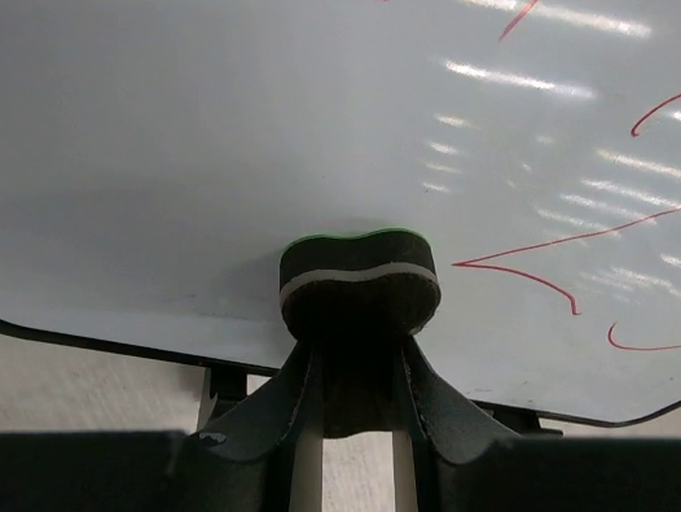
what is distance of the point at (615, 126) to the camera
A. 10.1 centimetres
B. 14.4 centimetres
A.

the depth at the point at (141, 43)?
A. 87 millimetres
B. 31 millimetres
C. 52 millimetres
A.

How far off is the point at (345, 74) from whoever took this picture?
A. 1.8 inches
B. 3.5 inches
B.

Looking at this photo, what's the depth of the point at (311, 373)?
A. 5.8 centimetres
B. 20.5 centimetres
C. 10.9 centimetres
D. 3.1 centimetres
C.

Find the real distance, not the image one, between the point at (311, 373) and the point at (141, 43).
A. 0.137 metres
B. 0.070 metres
B.

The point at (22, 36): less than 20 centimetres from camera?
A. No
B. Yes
B.

